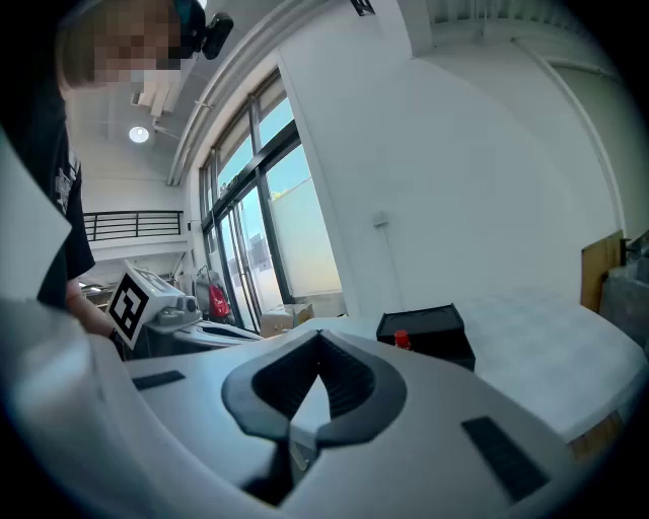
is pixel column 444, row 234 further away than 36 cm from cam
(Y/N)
Y
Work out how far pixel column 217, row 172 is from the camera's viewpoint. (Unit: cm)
I'd estimate 281.9 cm.
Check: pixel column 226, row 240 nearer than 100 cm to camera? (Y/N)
N
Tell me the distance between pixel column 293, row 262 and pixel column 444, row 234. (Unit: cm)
The distance is about 143.1 cm.
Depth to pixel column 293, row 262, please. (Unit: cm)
About 171.0 cm.
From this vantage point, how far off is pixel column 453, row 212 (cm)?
Looks like 65.4 cm.
